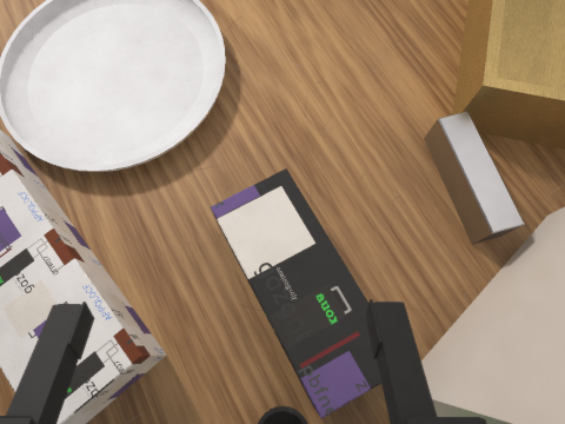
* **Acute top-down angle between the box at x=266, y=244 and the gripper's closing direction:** 62 deg
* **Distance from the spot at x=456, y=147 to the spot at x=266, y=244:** 15 cm
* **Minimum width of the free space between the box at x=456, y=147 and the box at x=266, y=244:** 9 cm
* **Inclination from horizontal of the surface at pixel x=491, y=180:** 0 deg
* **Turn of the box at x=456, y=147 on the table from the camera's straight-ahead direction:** 19 deg
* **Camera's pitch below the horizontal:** 71 deg
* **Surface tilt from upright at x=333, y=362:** 90 deg
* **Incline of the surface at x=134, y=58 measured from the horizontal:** 0 deg
